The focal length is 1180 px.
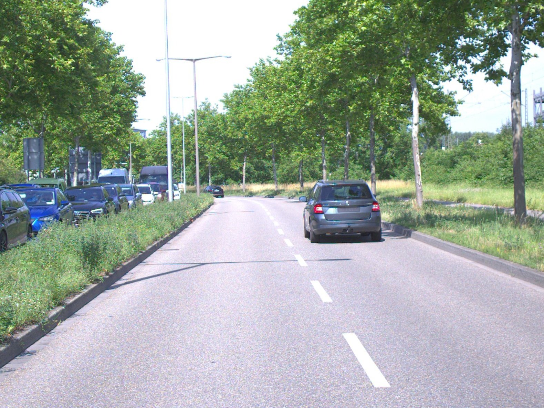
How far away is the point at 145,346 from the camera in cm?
1067

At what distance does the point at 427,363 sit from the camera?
9531mm

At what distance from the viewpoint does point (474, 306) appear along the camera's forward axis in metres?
13.5

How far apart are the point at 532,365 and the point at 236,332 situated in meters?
3.17

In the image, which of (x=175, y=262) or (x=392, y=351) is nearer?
(x=392, y=351)

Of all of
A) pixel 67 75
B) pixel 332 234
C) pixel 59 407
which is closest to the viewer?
pixel 59 407

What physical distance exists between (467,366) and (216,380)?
2.02m

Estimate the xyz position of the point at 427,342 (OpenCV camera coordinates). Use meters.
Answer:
(1.40, 1.25, 10.69)

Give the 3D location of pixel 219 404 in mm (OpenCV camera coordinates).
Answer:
(-350, 1325, 7869)

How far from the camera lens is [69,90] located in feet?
177

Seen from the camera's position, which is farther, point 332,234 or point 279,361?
point 332,234

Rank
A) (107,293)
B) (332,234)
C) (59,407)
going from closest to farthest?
(59,407) < (107,293) < (332,234)

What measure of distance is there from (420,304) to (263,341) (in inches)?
132

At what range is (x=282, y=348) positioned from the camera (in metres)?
10.3

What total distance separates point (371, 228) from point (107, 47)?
3479 centimetres

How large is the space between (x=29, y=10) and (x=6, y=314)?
1243 inches

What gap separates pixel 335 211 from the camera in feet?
86.0

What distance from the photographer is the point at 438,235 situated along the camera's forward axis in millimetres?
26089

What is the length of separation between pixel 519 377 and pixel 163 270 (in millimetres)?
11126

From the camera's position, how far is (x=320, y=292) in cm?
1527

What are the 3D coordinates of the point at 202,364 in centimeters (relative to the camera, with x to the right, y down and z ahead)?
(-56, 129, 956)

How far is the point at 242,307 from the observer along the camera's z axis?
1357 cm

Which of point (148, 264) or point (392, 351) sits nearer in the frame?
point (392, 351)
